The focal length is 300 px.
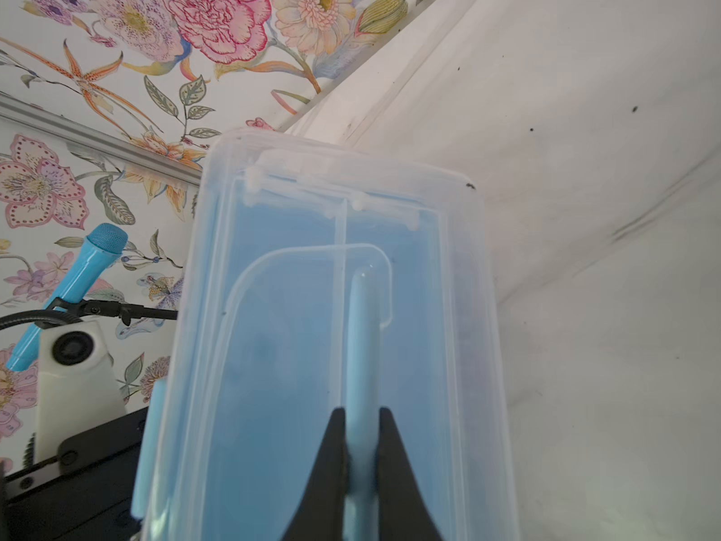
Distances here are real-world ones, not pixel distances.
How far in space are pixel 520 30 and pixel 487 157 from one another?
3.81 inches

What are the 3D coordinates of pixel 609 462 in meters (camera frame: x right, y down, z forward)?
(0.127, 0.091, 0.160)

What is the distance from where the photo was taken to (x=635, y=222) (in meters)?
0.17

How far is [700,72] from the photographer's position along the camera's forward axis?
15.5 cm

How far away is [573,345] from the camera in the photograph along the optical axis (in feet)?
0.58

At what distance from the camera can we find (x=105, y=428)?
20.5 cm

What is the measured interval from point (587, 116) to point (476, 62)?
0.11 meters

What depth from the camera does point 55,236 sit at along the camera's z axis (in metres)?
0.58

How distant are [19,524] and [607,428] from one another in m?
0.32

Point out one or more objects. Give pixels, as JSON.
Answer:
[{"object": "handle", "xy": [362, 328]}]

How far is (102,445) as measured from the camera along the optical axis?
0.655ft

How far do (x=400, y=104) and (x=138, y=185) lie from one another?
665 millimetres

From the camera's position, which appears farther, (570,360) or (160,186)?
(160,186)

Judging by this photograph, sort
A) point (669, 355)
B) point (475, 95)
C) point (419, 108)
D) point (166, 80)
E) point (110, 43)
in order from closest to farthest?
1. point (669, 355)
2. point (475, 95)
3. point (419, 108)
4. point (110, 43)
5. point (166, 80)

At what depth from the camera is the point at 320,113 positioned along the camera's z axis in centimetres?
43.6

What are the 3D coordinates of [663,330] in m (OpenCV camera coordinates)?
(0.149, 0.027, 0.152)

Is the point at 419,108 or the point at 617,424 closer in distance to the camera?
the point at 617,424

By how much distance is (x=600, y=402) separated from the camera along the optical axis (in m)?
0.17
